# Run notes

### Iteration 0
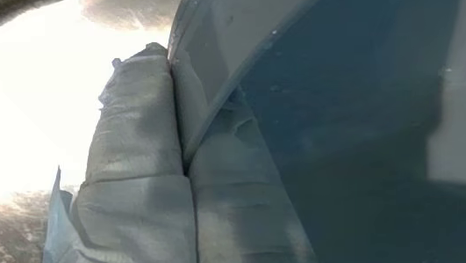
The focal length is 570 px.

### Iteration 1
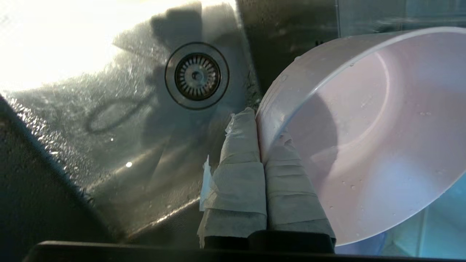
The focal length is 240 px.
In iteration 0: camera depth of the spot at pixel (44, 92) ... 454 millimetres
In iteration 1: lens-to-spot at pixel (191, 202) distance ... 488 millimetres
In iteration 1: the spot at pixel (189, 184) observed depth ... 480 millimetres
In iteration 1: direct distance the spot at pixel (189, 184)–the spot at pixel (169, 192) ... 41 millimetres
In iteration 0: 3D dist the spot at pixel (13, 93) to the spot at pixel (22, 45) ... 42 millimetres
